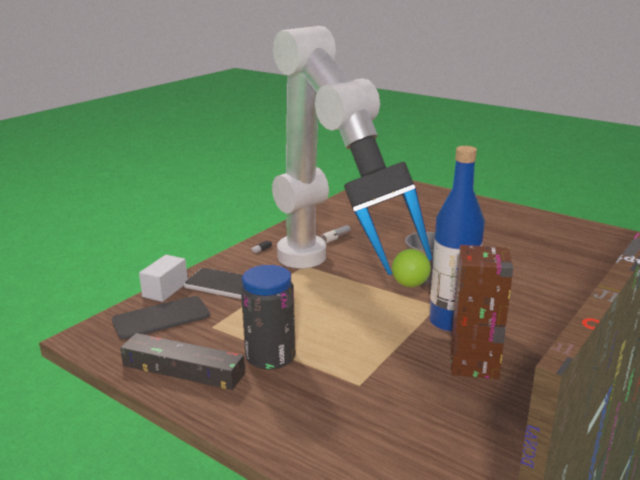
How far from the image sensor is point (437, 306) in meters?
1.099

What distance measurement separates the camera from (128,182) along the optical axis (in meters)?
3.938

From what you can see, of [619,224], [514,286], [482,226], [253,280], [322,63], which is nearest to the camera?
[253,280]

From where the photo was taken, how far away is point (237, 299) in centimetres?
120.5

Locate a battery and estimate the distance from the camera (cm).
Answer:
(336, 234), 142.0 cm

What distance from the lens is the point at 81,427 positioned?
6.540 feet

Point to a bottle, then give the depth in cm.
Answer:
(452, 233), 103.2 cm

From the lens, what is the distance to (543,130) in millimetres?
4870

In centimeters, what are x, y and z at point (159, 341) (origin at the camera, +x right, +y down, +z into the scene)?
(-24.6, 15.5, 102.2)

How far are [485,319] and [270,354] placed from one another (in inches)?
12.48

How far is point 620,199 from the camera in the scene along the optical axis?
11.886 feet

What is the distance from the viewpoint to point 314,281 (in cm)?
126.3

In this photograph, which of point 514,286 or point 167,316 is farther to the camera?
point 514,286

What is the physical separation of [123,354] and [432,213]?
0.820 metres

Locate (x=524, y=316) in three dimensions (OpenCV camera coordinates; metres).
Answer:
(0.351, 0.131, 1.144)

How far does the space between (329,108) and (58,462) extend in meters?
1.353

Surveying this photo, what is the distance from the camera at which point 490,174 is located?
401.0 cm

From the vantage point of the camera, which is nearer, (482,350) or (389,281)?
(482,350)

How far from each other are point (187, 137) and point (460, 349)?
4.084 meters
